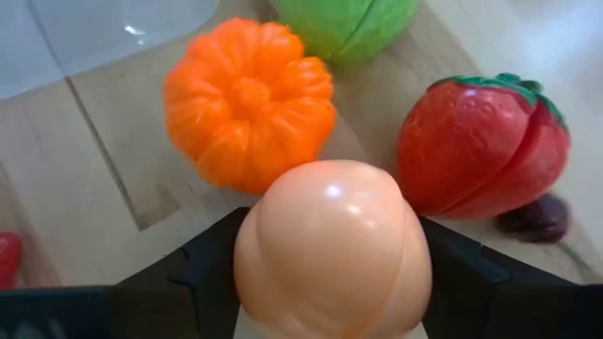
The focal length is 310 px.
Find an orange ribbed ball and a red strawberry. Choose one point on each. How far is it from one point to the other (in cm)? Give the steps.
Orange ribbed ball: pixel (251, 104), depth ~ 8.4 cm
Red strawberry: pixel (480, 141), depth ~ 7.8 cm
Gap in the image plane ~ 6.1 cm
Depth gap = 8.4 - 7.8 = 0.6 cm
Straight-line distance = sqrt(gap in the image plane**2 + depth gap**2) = sqrt(6.1**2 + 0.6**2) = 6.1 cm
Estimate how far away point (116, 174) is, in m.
0.115
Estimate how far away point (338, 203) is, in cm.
7.2
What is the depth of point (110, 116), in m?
0.118
